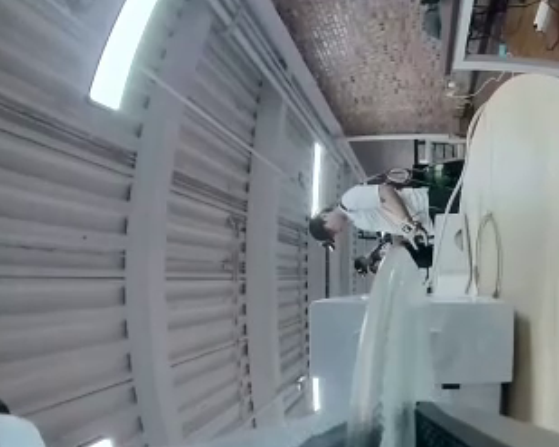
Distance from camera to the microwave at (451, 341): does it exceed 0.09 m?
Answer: yes
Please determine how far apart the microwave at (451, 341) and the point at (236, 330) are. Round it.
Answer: The distance from the microwave at (451, 341) to the point at (236, 330) is 3.2 m.
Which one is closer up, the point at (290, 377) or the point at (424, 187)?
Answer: In the comparison between the point at (290, 377) and the point at (424, 187), the closer to the camera is the point at (424, 187).
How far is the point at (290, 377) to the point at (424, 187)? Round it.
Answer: In the real scene, the point at (290, 377) and the point at (424, 187) are separated by 3.7 m, point to point.
